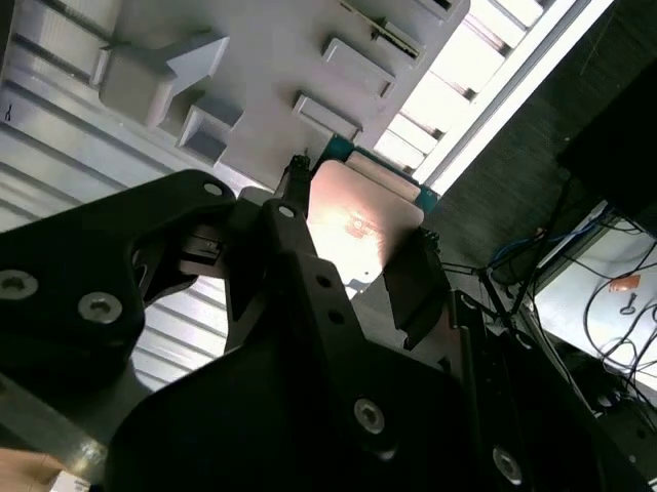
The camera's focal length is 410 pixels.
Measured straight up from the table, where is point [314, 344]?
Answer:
11.3 inches
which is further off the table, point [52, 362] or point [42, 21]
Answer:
point [52, 362]
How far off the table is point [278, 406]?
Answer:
11.7 inches
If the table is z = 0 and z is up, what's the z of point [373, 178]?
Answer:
8.2 inches
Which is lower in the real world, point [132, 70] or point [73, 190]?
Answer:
point [73, 190]
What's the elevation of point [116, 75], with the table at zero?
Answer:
5.6 inches
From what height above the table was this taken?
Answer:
13.3 inches
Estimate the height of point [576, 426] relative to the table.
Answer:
11.2 inches
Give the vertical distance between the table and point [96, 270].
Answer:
11.2 inches
